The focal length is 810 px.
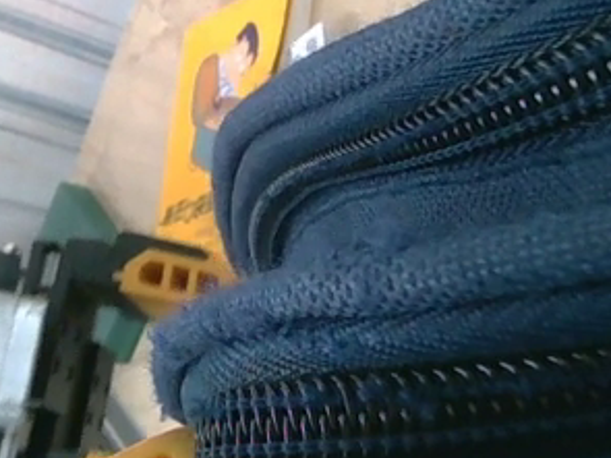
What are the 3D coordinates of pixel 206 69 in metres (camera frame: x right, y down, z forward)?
(-0.074, -0.118, 0.588)

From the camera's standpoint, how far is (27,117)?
31.21 inches

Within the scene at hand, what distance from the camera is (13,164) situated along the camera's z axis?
802mm

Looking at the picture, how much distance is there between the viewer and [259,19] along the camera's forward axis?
539 mm

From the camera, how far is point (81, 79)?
0.81 metres

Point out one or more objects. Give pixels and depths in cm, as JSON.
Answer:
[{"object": "green book", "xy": [73, 220], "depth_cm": 70.2}]

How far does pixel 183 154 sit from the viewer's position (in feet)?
1.95

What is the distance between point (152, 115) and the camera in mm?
675

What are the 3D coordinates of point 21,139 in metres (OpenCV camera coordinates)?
(-0.288, -0.090, 0.798)

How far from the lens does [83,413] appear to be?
1.025 feet

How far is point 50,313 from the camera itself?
279mm
